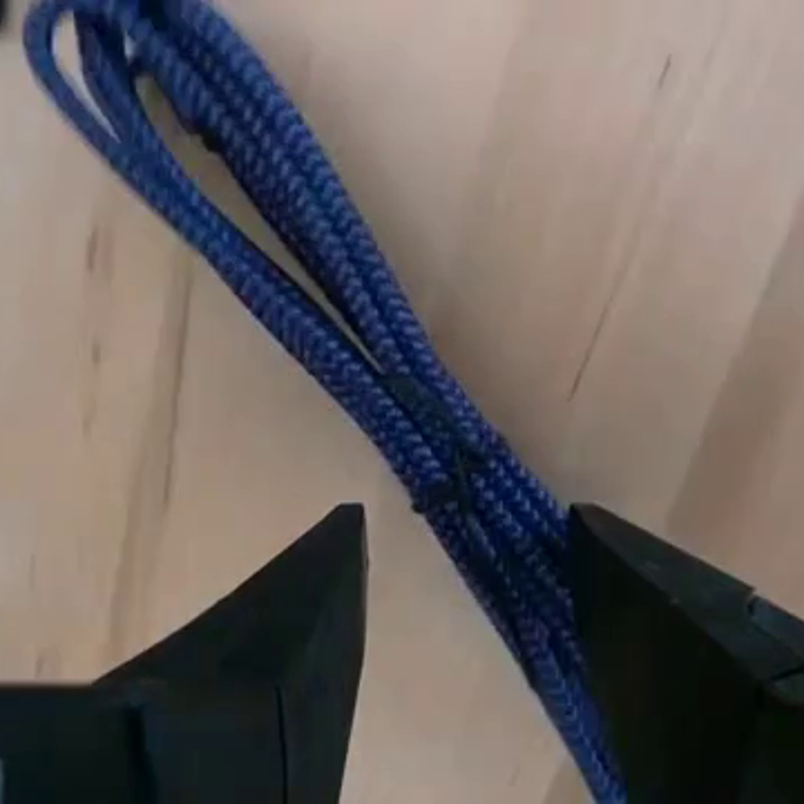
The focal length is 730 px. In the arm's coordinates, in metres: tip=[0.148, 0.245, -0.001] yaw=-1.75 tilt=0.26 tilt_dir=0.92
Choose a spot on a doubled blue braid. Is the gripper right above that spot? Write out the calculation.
Doubled blue braid: at (173, 43)
Spot straight below the gripper: (483, 524)
Offset right in the image: about -0.048 m
Offset up in the image: about 0.071 m
Image right, in the arm's axes = (cos(yaw), sin(yaw)) = (cos(-1.75), sin(-1.75)) = (-0.178, -0.984)
Image up, in the arm's axes = (-sin(yaw), cos(yaw)) = (0.984, -0.178)
Move = offset right * image right + offset up * image up = -0.048 * (-0.178, -0.984) + 0.071 * (0.984, -0.178) = (0.078, 0.035) m
Goal = tip + move = (0.148, 0.245) + (0.078, 0.035) = (0.226, 0.280) m
Length of the move = sqrt(0.078^2 + 0.035^2) = 0.085 m
Lined up (within 0.02 m)? 0.085 >= 0.02, so no
